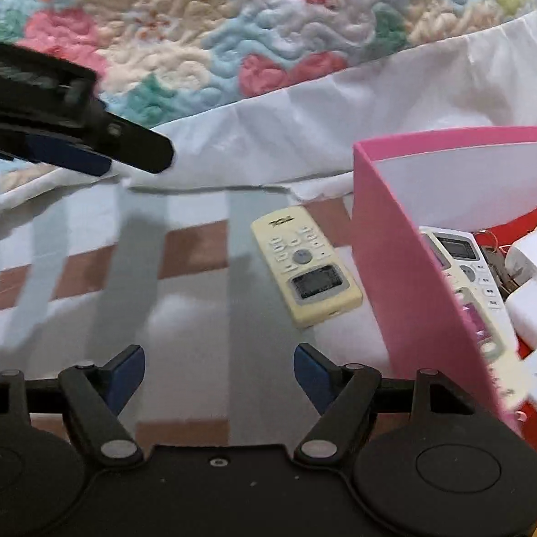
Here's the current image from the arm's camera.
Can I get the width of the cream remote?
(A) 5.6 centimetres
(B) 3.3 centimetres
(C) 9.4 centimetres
A
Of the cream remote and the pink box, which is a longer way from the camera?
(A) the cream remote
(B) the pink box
A
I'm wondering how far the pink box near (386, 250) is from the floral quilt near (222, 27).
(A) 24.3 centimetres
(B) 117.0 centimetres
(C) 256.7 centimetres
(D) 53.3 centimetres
A
